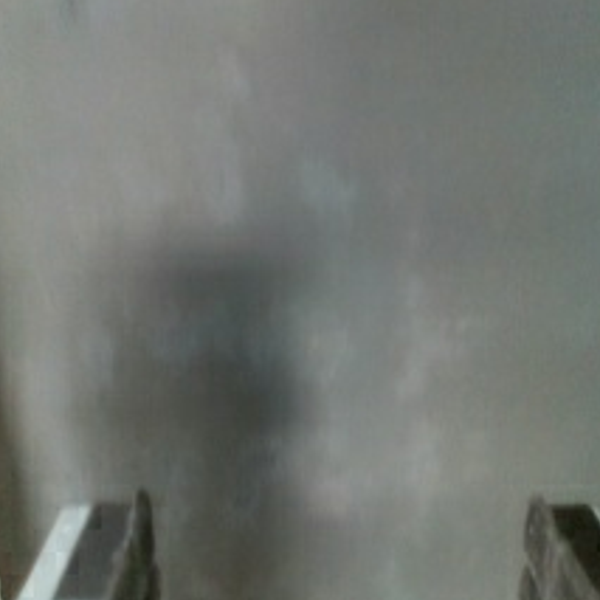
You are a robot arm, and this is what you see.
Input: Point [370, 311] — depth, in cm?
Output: About 14.3 centimeters.
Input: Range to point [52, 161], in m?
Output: About 0.126 meters.
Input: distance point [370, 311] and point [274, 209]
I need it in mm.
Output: About 36 millimeters.
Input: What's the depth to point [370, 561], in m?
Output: About 0.172 meters.
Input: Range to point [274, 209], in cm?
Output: About 13.3 centimeters.
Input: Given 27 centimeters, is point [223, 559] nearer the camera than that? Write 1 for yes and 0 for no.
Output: 1
